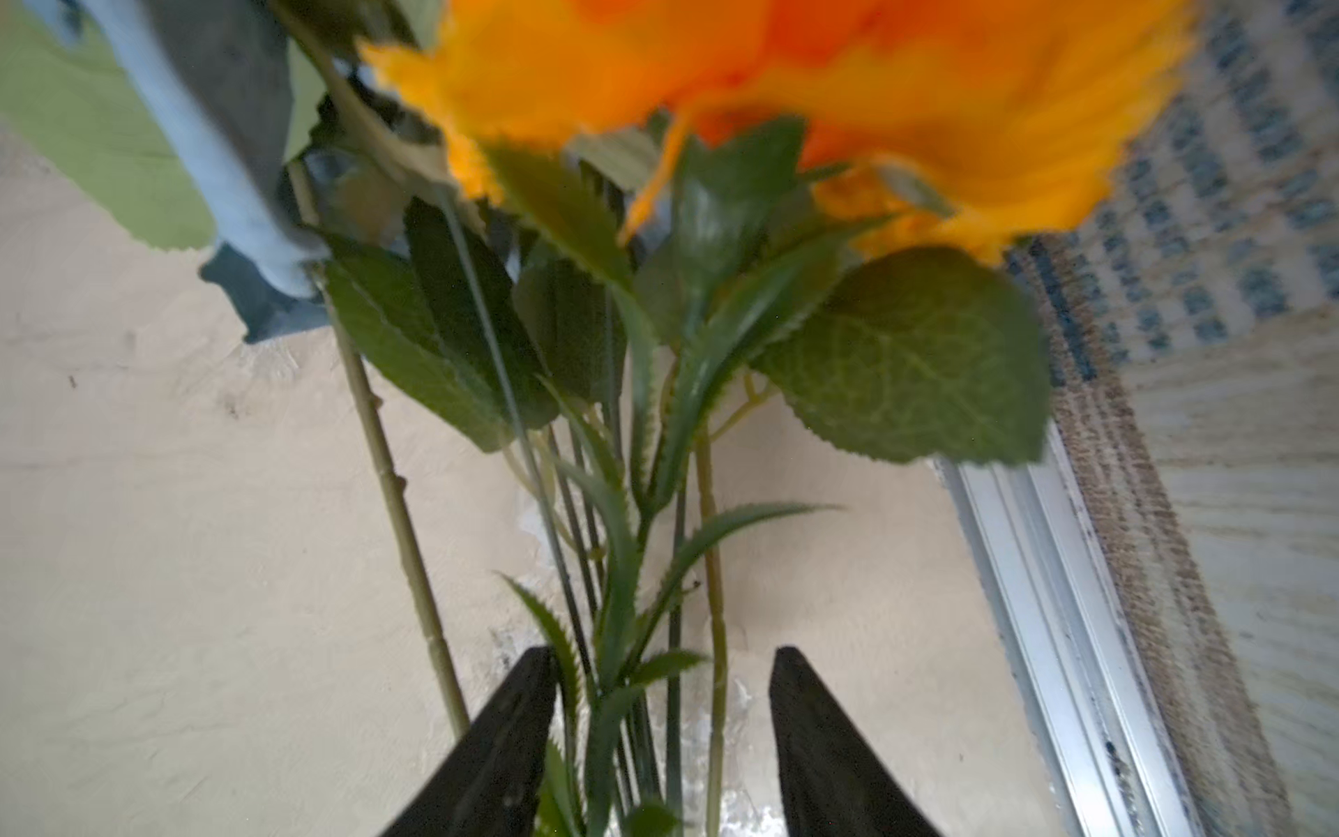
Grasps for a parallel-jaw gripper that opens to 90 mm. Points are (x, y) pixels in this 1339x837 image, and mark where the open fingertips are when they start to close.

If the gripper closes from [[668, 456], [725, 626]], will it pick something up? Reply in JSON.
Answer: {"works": true}

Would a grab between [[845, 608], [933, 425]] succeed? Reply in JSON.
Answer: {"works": false, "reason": "misses"}

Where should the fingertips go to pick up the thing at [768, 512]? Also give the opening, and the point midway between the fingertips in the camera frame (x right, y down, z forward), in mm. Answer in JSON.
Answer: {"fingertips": [[706, 468], [746, 577]], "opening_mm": 29, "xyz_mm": [17, 28, 127]}

